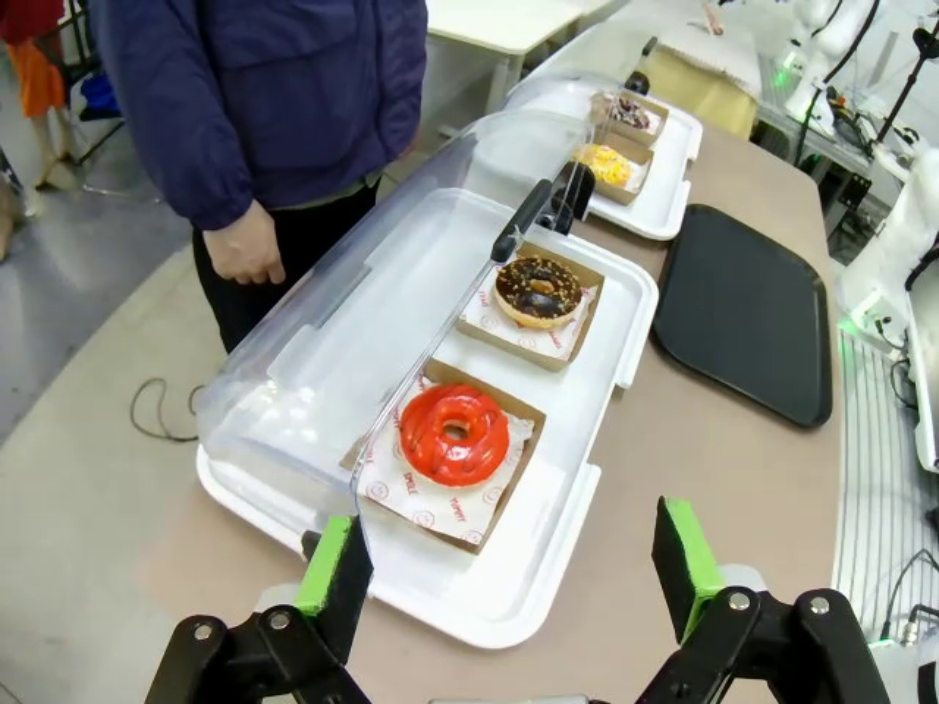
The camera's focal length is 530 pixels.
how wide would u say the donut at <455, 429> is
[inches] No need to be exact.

3 in

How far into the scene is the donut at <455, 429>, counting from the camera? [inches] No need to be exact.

18 in

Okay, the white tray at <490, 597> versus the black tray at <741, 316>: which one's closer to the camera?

the white tray

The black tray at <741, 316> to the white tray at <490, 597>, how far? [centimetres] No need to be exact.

48 cm

